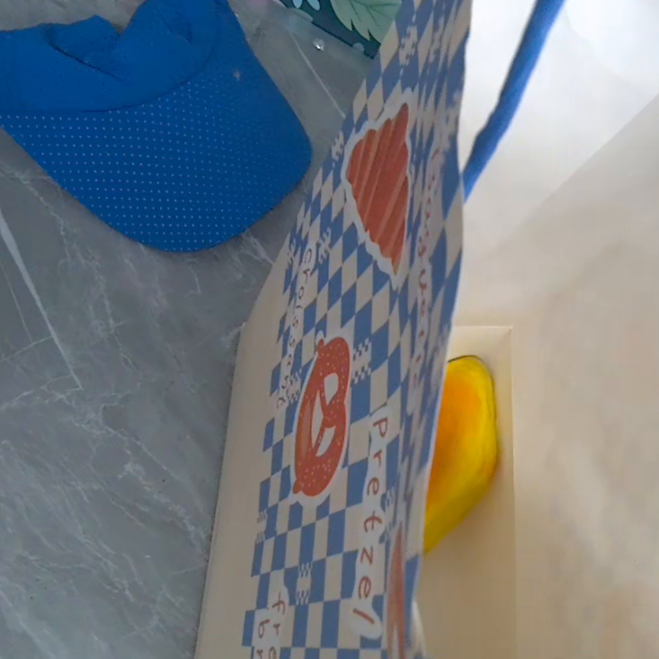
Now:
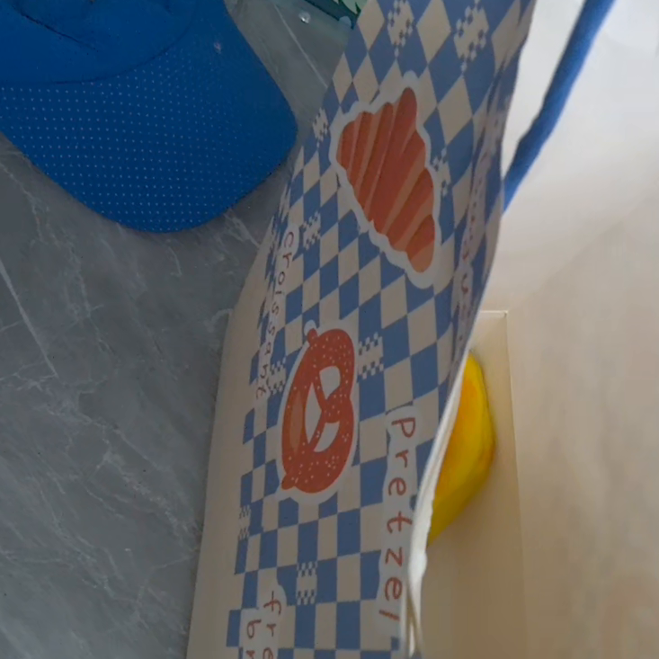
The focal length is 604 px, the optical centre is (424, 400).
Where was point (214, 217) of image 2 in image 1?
[232, 237]
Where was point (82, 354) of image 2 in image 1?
[106, 369]
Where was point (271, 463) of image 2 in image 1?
[285, 469]
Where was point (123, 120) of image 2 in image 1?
[147, 146]
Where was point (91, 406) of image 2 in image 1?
[114, 418]
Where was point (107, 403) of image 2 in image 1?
[129, 415]
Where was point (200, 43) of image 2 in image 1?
[221, 72]
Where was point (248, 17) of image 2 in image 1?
[266, 45]
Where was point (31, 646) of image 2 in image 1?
[56, 648]
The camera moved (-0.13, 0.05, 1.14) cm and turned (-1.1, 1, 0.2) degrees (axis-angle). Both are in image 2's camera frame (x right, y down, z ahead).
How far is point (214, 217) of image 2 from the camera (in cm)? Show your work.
Same point in image 1: (232, 237)
Lens distortion: small, but non-square pixels can throw off triangulation
Estimated depth ≈ 37.8 cm
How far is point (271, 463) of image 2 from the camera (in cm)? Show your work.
Same point in image 1: (285, 469)
Lens distortion: small
With the camera's turn undone = (285, 469) rotated by (1.1, -1, -0.2) degrees = (274, 458)
Disparity in y = 458 - 463 = -5 px, too small to triangulate
Estimated depth ≈ 18.9 cm
